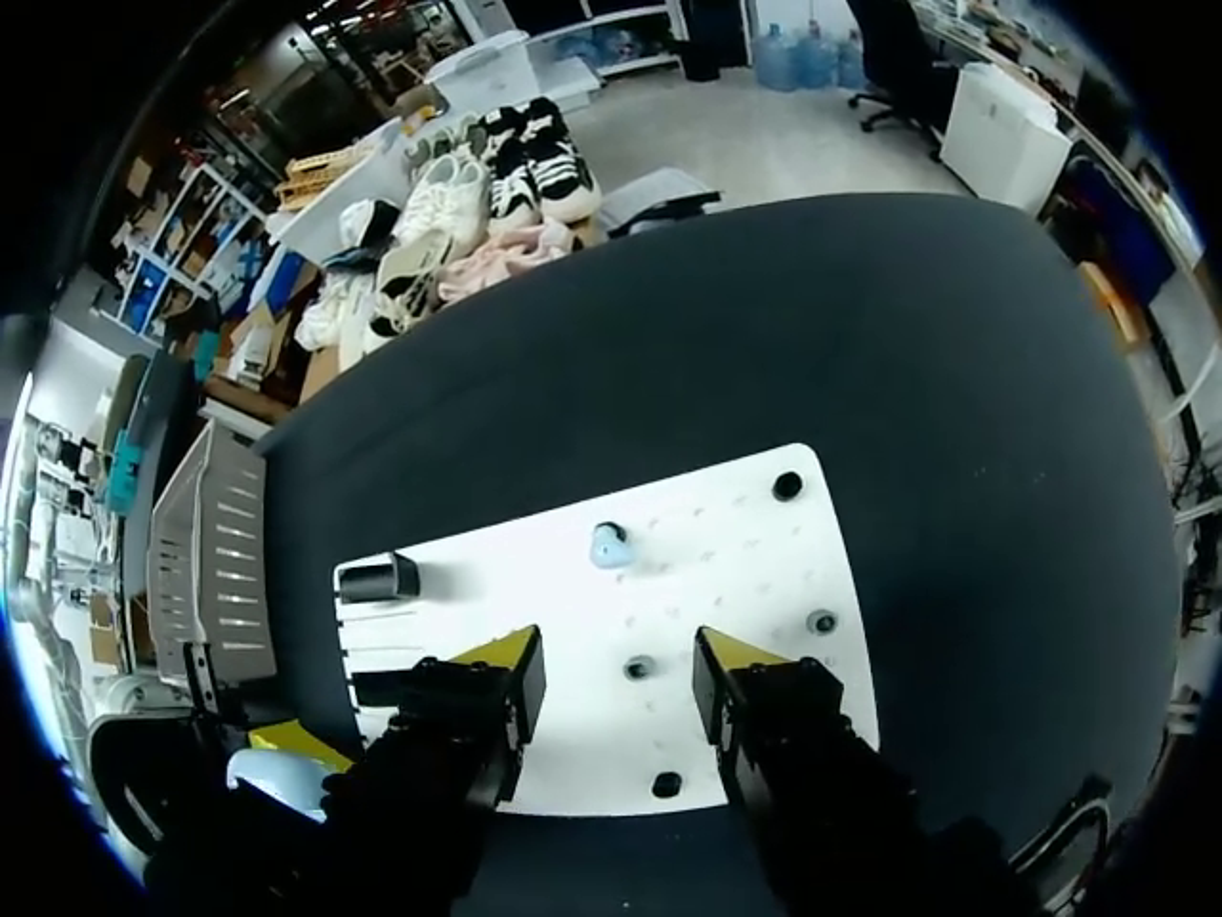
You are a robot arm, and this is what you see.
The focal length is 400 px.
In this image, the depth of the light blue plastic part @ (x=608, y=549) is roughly 15 cm.
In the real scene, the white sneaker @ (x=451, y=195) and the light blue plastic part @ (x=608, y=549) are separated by 79 cm, point to point.
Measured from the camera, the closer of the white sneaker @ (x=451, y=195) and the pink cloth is the pink cloth.
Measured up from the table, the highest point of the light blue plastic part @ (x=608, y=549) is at 4 cm.
